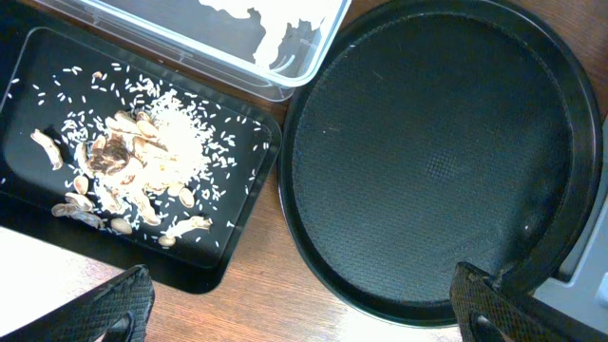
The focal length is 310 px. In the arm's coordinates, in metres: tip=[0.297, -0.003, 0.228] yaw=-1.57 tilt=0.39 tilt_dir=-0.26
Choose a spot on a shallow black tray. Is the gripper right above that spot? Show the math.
Shallow black tray: pixel (45, 47)
Going straight down, the gripper lands at: (282, 186)
Error right in the image ≈ -0.224 m
Error up in the image ≈ 0.133 m
Image right, in the arm's axes = (cos(yaw), sin(yaw)) = (cos(-1.57), sin(-1.57)) = (0.001, -1.000)
Image up, in the arm's axes = (-sin(yaw), cos(yaw)) = (1.000, 0.001)
Move = error right · image right + error up · image up = -0.224 · (0.001, -1.000) + 0.133 · (1.000, 0.001) = (0.133, 0.224) m
Goal = tip + move = (0.297, -0.003) + (0.133, 0.224) = (0.430, 0.221) m
Length of the move = √(0.133² + 0.224²) = 0.261 m
Lined up (within 0.02 m)? 0.261 ≥ 0.02, so no
